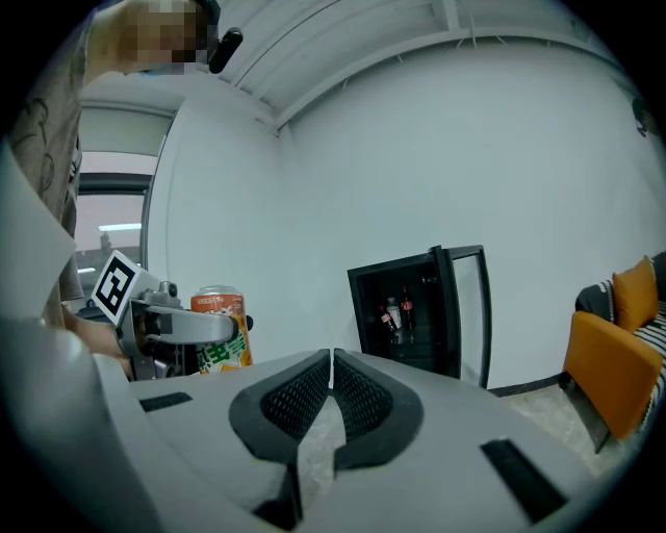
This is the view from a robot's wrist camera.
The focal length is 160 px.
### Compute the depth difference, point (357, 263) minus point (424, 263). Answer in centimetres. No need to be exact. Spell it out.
Fifty-two centimetres.

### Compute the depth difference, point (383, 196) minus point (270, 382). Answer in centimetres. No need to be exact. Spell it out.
Eighty-eight centimetres.

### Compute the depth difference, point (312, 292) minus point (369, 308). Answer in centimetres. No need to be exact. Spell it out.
Forty-eight centimetres.

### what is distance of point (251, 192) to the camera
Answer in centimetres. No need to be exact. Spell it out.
One hundred one centimetres.

